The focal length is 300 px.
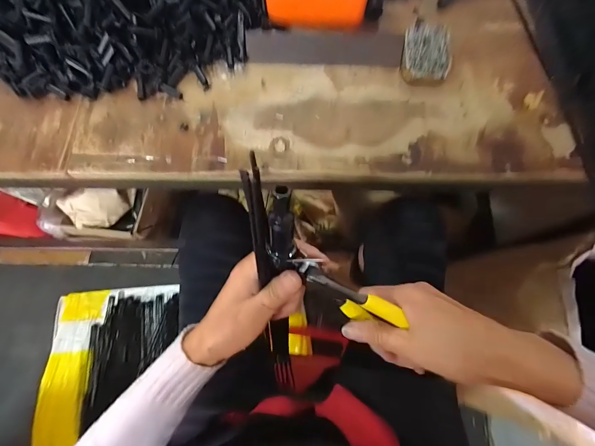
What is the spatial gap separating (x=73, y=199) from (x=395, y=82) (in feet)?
2.90

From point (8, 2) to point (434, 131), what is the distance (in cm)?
59.8

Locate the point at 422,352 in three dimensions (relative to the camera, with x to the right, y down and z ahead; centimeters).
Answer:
(9.6, 9.9, 23.2)

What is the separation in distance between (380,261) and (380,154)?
155mm

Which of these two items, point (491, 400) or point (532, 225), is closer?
point (532, 225)

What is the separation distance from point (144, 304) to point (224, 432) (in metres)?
0.81

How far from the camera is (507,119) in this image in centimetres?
39.9

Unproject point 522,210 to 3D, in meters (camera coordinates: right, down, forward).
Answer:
(0.589, -0.032, 0.792)

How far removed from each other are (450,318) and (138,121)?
433 mm

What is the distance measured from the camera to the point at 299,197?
1026 millimetres

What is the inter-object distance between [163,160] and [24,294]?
45.28 inches

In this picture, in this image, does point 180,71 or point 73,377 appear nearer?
point 180,71

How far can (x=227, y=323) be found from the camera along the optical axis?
0.840ft

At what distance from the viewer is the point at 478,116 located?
15.80 inches

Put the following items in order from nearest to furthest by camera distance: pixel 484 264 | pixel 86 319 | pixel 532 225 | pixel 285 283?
pixel 285 283 < pixel 484 264 < pixel 532 225 < pixel 86 319

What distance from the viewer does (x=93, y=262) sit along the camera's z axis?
1.10 m

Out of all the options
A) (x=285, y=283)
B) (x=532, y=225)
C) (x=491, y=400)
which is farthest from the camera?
(x=491, y=400)

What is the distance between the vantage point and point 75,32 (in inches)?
16.15

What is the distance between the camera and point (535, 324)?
19.06 inches

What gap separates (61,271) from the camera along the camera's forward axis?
1.09m

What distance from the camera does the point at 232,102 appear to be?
0.42 metres

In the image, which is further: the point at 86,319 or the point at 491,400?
the point at 86,319

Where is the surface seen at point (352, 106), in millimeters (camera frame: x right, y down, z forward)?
(74, -158, 411)
